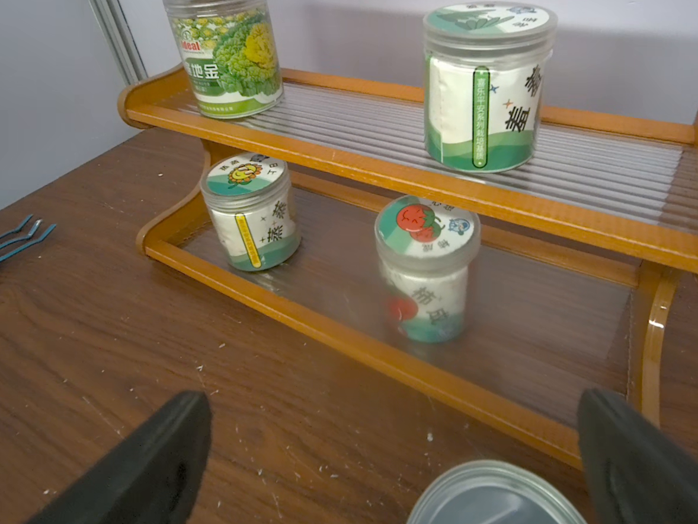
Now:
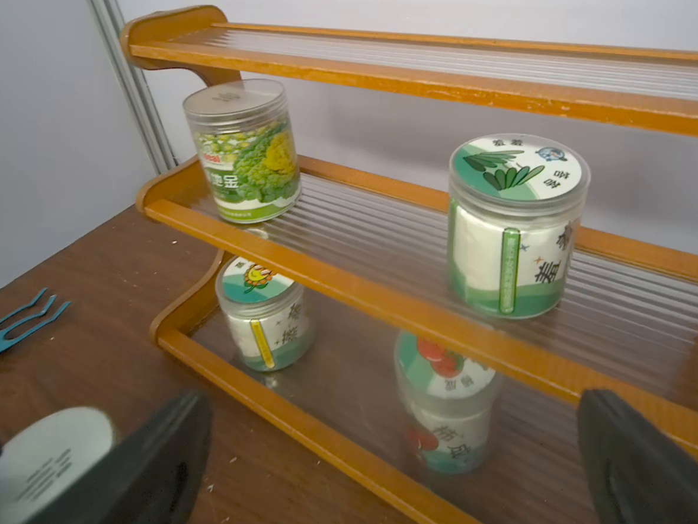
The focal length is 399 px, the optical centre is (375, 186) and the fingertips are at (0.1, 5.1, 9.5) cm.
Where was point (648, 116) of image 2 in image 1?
out of view
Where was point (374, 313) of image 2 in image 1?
[352, 174]
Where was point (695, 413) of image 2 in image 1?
[652, 224]
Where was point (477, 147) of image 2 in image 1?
[450, 10]
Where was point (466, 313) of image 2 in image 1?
[441, 169]
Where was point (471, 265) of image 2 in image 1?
[445, 118]
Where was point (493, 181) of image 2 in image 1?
[464, 26]
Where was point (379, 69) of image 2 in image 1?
out of view
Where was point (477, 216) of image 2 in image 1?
[449, 61]
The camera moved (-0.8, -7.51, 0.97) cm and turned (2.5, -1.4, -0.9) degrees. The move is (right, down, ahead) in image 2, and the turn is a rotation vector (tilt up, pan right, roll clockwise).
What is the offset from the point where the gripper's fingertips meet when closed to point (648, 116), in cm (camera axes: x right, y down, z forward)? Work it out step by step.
In image 1: out of view, so can't triangulate
Depth ≈ 16.9 cm
Right of the camera ≈ 11.5 cm
Down from the camera ≈ -2.8 cm
From the fingertips = (right, down, depth) − fingertips = (11.5, -2.8, 16.9) − (0.1, 5.1, 9.5) = (11.4, -7.9, 7.4) cm
Between the fingers? no
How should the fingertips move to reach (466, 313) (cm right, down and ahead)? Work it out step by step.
In image 1: (441, 169)
Lens distortion: small, but non-square pixels can throw off triangulation
Depth ≈ 26.1 cm
Right of the camera ≈ 5.9 cm
Down from the camera ≈ 7.7 cm
From the fingertips = (right, down, depth) − fingertips = (5.9, 7.7, 26.1) − (0.1, 5.1, 9.5) = (5.8, 2.6, 16.6) cm
Between the fingers? no
